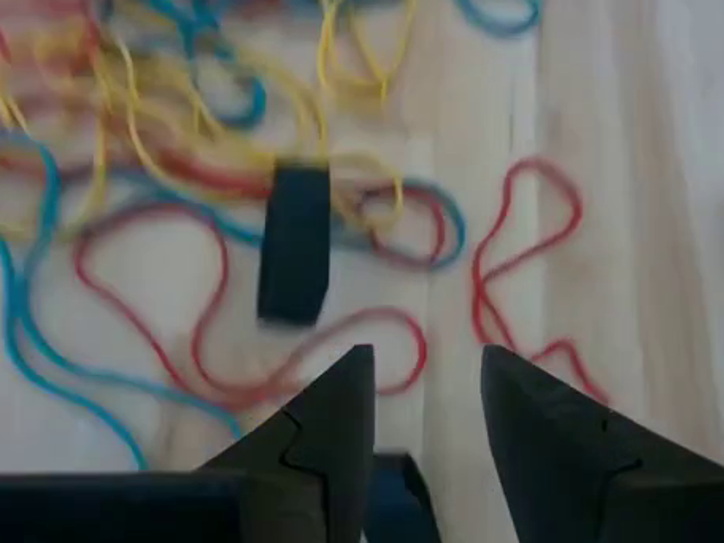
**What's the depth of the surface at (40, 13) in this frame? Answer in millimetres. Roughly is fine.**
192 millimetres.

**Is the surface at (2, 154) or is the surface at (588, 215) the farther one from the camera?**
The surface at (588, 215) is more distant.

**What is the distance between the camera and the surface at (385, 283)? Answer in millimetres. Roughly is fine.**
It's about 187 millimetres away.

